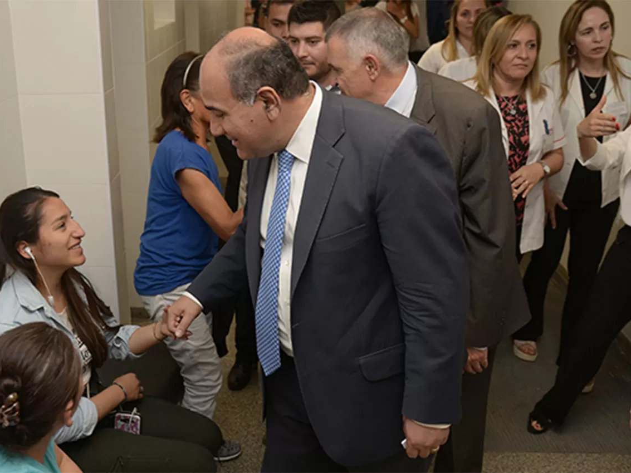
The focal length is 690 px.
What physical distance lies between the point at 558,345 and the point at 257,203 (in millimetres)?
2624

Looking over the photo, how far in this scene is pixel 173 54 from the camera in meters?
4.31

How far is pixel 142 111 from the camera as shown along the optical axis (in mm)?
3467

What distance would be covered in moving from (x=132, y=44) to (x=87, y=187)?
40.3 inches

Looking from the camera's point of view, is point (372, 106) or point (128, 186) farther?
point (128, 186)

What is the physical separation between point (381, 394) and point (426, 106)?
895mm

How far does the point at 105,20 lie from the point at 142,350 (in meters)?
1.23

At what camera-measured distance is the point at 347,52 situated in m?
2.19

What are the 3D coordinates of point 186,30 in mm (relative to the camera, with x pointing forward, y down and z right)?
(4933, -1490, -936)

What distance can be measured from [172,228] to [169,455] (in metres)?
0.84

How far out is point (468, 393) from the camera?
2.49 m

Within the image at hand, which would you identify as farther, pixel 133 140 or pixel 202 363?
pixel 133 140

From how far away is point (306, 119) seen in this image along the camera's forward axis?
1.63 m

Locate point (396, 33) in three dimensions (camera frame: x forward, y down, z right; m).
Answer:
(2.19, -0.64, 0.26)

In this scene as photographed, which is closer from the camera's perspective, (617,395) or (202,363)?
(202,363)

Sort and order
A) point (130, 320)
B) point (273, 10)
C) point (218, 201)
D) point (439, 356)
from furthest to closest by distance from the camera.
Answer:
point (273, 10), point (130, 320), point (218, 201), point (439, 356)

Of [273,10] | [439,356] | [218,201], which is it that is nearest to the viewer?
[439,356]

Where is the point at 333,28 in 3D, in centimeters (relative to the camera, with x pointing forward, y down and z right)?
(229, -69, 6)

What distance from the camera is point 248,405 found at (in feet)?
10.5

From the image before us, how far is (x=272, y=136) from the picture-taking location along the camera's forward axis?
63.2 inches

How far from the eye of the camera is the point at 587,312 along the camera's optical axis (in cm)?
288

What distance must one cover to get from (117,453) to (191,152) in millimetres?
1046

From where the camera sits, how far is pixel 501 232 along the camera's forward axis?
2157 mm
